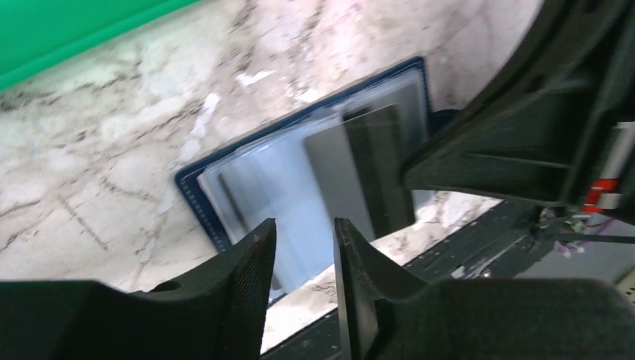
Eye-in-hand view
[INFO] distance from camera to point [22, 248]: 13 centimeters
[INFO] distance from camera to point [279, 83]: 16 centimeters
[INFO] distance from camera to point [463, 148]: 17 centimeters
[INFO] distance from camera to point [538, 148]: 16 centimeters
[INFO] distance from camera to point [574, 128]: 15 centimeters
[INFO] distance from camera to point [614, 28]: 12 centimeters
